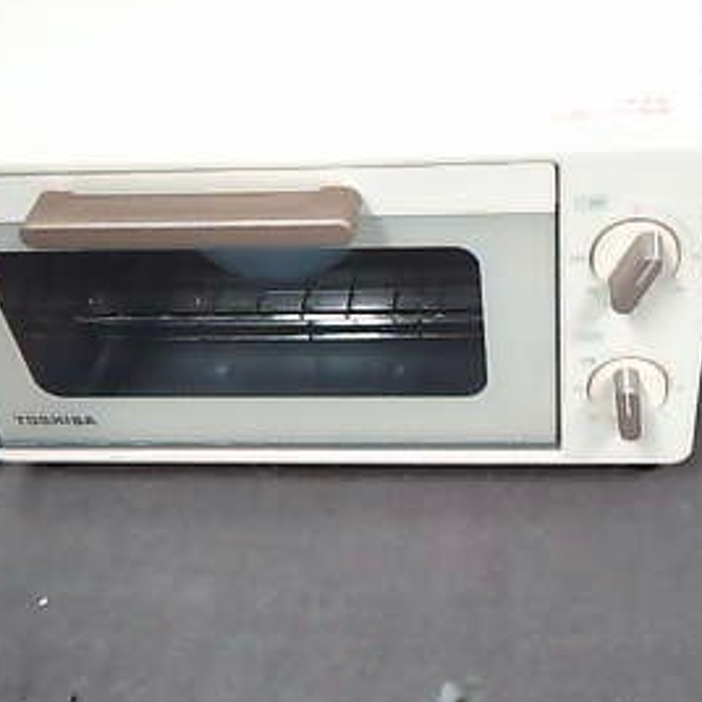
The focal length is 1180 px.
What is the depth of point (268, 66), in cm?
51.2
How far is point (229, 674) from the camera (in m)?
0.55
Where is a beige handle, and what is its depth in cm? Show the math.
Pixel: (271, 218)
Edge pixels: (24, 221), (357, 215)
Size in the image = sqrt((357 - 24)**2 + (221 - 215)**2) = 333 px
Physical size ~ 13.3 cm
Depth = focal length * physical size / size in the image = 1180 * 13.3 / 333 = 47.1 cm
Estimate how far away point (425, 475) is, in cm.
62.5
